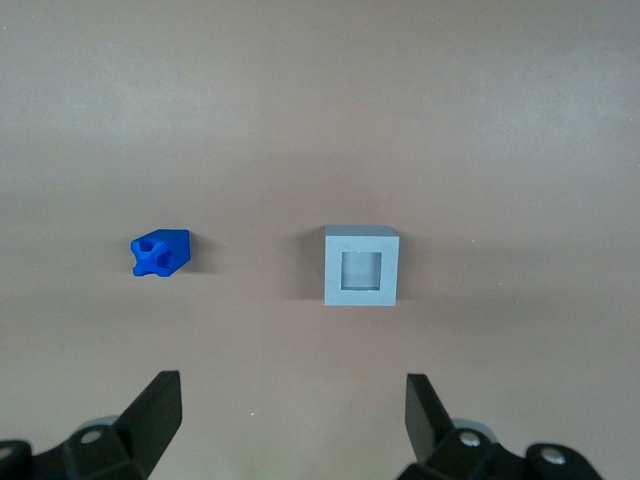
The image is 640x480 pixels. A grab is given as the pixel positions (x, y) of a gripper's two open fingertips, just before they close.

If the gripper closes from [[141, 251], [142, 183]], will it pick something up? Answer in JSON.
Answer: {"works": false, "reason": "finger_hits_object"}

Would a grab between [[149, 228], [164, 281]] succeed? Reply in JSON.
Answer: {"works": true}

